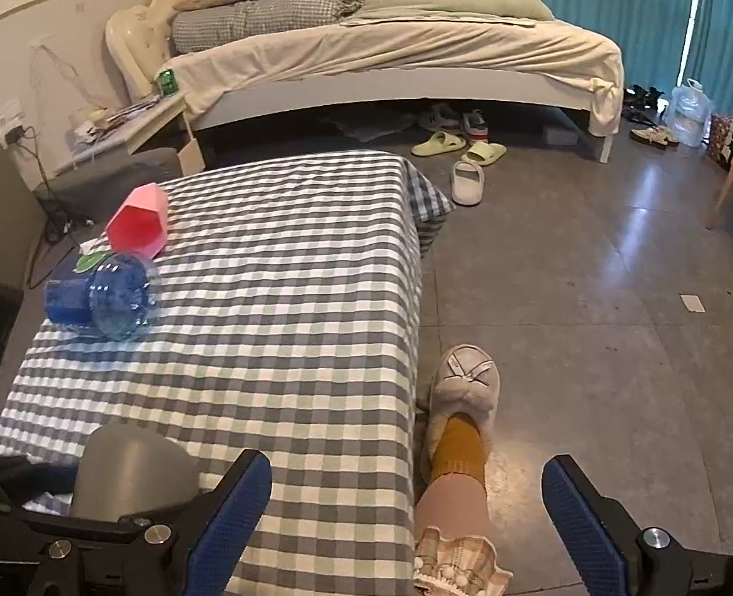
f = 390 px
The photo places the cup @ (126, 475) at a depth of 0.141 metres.
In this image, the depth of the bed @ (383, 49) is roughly 1.293 metres.
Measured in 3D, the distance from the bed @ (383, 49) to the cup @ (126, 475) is 1.572 metres.
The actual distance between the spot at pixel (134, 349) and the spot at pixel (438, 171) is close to 1.362 metres.
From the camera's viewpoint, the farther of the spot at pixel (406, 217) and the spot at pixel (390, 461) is the spot at pixel (406, 217).
